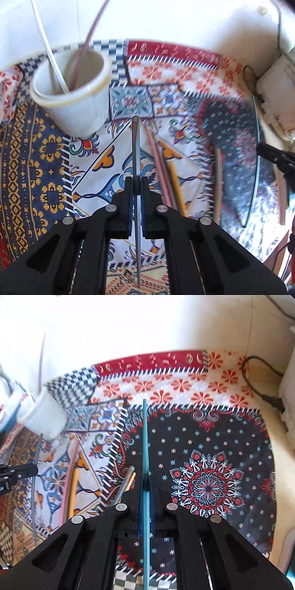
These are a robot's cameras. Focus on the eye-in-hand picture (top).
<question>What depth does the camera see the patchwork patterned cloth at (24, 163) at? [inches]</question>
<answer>Estimated at 5.5 in.</answer>
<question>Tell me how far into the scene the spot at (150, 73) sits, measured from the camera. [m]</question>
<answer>Depth: 0.235 m.</answer>
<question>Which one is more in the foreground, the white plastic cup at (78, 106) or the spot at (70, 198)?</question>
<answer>The closer one is the white plastic cup at (78, 106).</answer>
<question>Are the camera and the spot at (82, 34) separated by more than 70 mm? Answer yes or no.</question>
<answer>yes</answer>
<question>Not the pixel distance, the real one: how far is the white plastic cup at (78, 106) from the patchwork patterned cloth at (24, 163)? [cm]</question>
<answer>I get 13.5 cm.</answer>
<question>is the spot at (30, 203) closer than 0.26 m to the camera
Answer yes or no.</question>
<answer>yes</answer>
